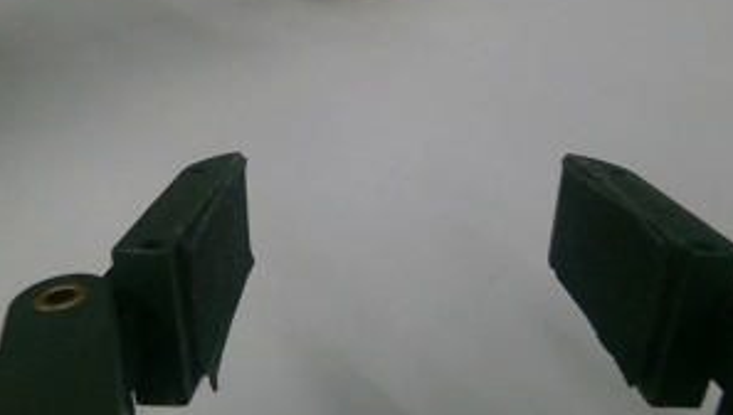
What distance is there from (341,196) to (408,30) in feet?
0.391

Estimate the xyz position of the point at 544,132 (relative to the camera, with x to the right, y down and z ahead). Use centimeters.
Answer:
(7.0, -3.0, 21.2)

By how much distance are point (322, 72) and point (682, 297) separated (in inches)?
8.05

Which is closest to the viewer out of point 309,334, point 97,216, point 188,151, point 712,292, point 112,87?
point 712,292

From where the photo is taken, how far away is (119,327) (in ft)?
0.212

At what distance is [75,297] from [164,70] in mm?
221

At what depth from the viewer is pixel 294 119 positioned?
22.9cm

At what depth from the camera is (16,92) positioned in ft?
0.855

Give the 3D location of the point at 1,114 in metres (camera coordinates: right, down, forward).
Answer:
(-0.173, -0.044, 0.248)

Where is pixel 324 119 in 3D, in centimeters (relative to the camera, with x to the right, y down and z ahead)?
(-1.8, -3.8, 22.7)

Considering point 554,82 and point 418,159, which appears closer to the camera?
point 418,159

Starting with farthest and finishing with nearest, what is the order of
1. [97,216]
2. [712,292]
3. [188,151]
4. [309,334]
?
[188,151]
[97,216]
[309,334]
[712,292]

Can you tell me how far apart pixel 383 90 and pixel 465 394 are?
0.459ft

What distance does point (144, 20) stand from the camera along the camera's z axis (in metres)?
0.301

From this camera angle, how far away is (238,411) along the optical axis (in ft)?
0.479

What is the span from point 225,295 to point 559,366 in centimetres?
10.0

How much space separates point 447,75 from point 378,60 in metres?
0.035

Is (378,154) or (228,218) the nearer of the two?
(228,218)

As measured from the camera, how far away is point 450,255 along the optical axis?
0.574 feet

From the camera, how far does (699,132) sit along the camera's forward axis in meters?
0.205

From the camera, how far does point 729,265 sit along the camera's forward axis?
0.232 feet

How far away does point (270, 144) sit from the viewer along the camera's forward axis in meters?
0.219

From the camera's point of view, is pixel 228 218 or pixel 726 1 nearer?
pixel 228 218
